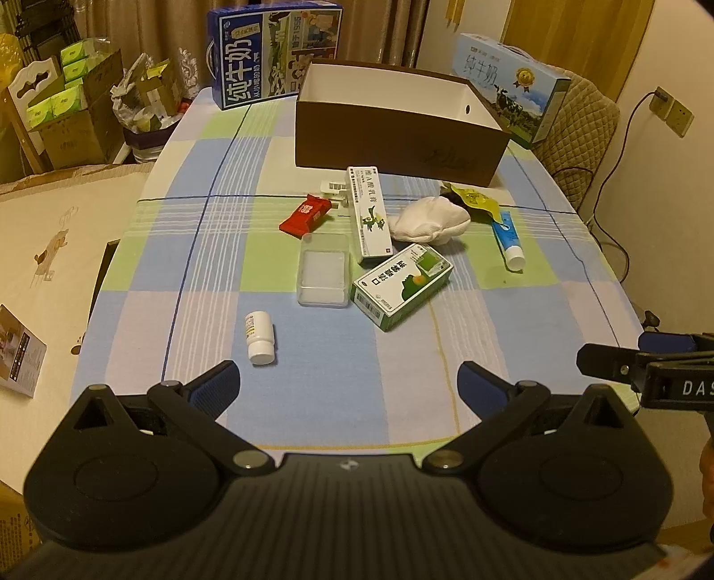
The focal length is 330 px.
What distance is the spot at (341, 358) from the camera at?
That's 328 mm.
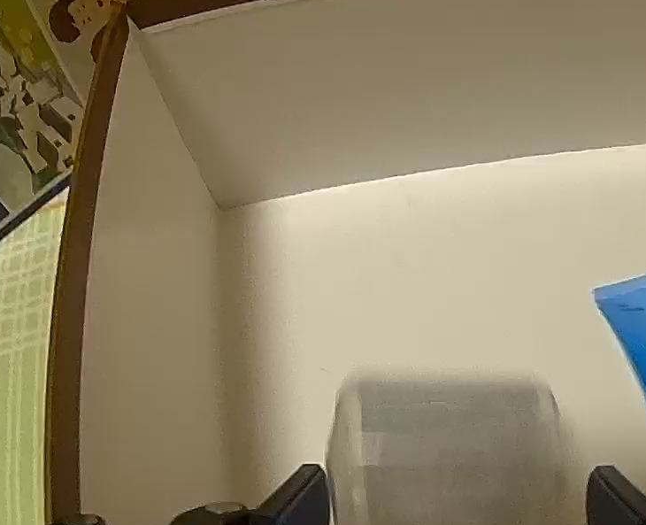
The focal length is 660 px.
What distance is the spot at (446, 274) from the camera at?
That's 253 mm.
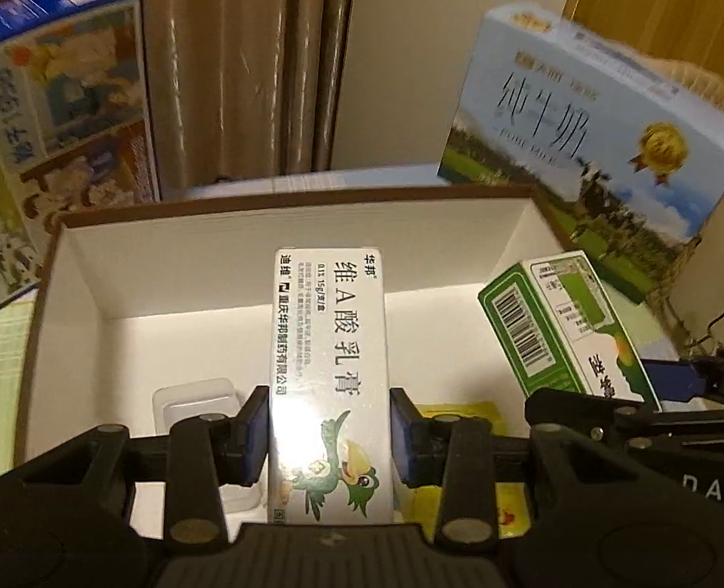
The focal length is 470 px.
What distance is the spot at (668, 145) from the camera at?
That's 327 mm.
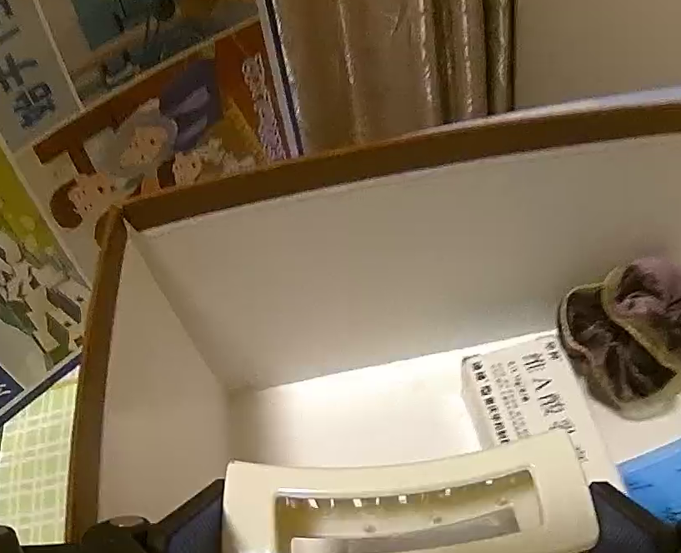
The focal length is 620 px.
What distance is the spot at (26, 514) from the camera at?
That's 246 mm.
